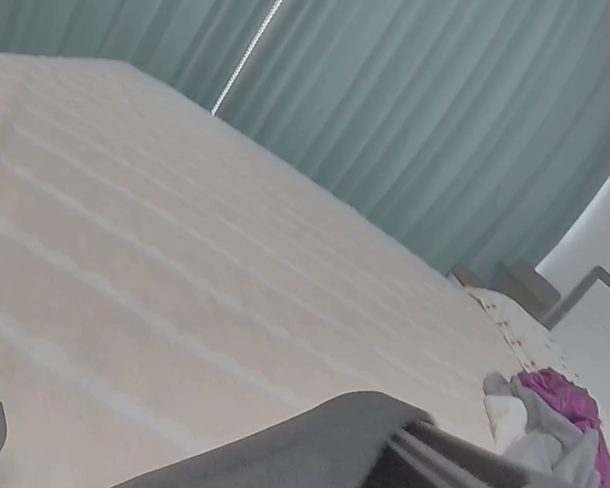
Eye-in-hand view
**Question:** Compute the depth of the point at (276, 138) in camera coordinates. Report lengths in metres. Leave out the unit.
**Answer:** 1.46

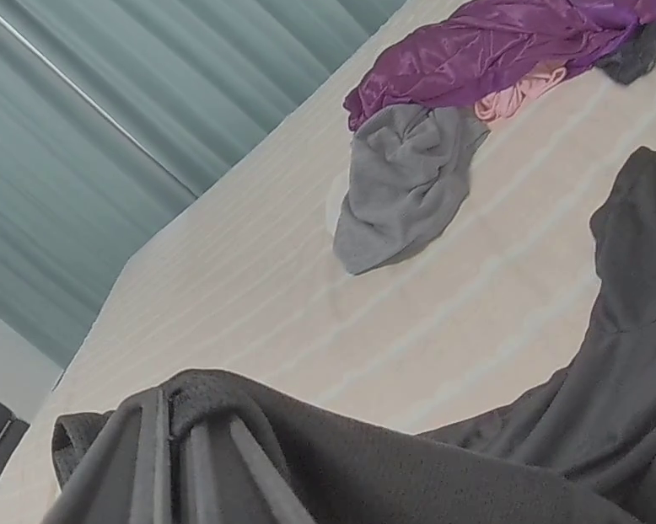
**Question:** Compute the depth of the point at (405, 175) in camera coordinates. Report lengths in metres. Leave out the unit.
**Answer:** 0.50

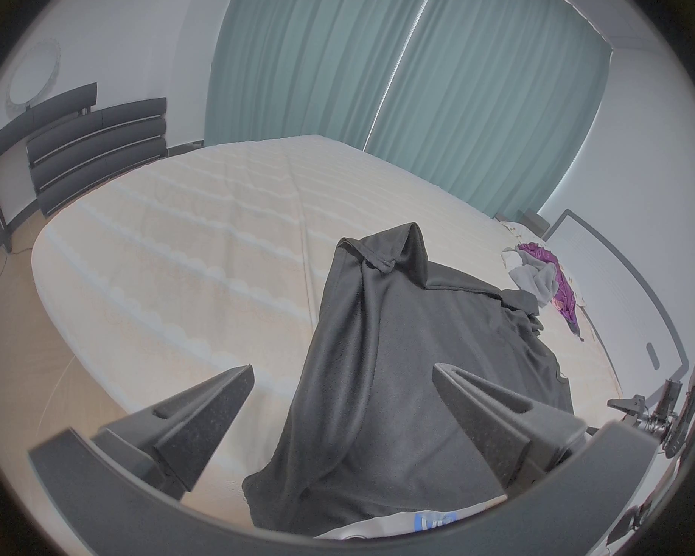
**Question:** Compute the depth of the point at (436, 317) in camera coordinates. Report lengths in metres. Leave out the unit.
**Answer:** 0.26

